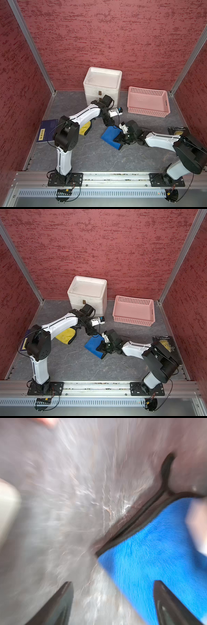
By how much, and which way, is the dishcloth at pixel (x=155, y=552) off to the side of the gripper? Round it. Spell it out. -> Six centimetres right
